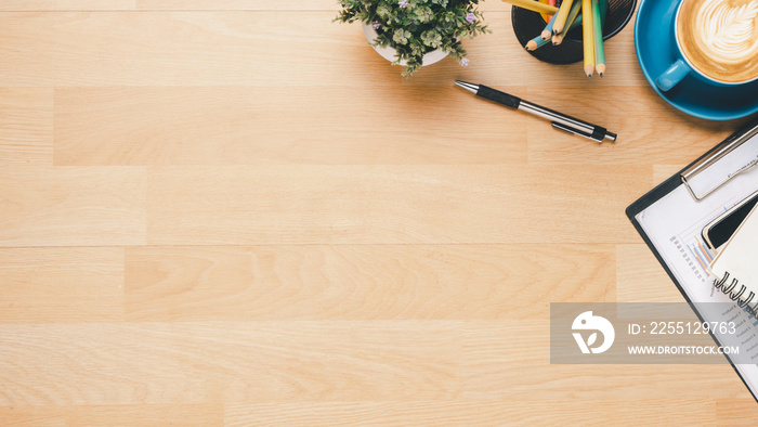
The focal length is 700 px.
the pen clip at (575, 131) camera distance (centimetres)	59
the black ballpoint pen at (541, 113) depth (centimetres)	58
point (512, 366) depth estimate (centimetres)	60
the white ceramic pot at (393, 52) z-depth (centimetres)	56
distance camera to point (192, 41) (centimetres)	59
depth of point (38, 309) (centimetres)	60
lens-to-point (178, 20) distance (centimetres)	59
